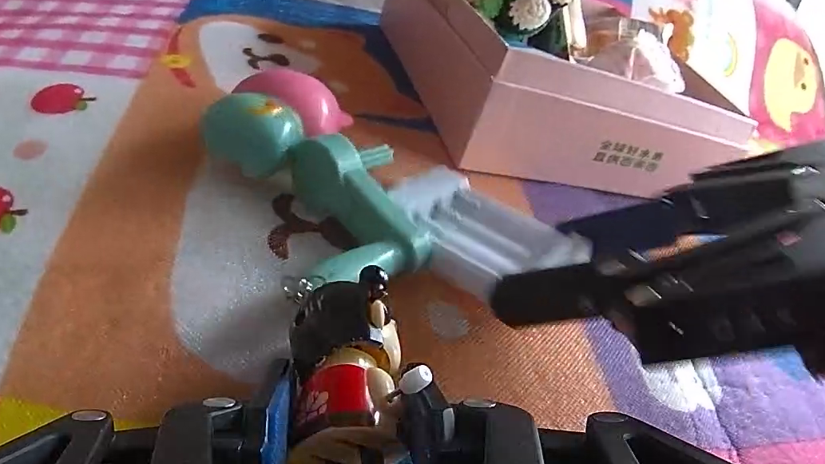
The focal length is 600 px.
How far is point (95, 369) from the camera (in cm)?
16.0
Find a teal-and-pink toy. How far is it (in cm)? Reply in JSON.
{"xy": [255, 132], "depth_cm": 22.4}
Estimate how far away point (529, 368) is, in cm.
20.2
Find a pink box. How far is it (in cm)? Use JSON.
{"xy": [509, 110], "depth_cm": 27.5}
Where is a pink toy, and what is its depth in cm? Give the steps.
Location: (295, 89)
Edges: (255, 72), (344, 128)
Span in the image = sqrt((344 - 255)**2 + (128 - 72)**2) = 105 px
Actual span ~ 4.6 cm
Depth = focal length * actual span / span in the image = 600 * 4.6 / 105 = 26.3 cm
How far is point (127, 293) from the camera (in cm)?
18.5
